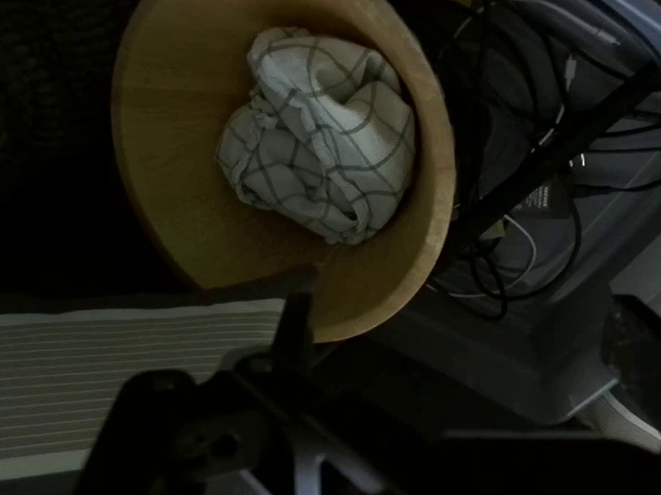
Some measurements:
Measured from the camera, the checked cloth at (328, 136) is 45.4 centimeters away.
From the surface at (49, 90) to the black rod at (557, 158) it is 44.2 centimeters.
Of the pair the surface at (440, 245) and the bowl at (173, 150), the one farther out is the bowl at (173, 150).
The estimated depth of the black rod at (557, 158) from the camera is 49.2 centimeters.
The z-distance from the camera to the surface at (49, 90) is 45.5 centimeters.
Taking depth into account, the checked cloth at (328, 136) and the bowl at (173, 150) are 15.6 centimeters apart.
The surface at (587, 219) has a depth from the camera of 60.9 centimeters.
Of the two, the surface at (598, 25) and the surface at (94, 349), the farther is the surface at (598, 25).
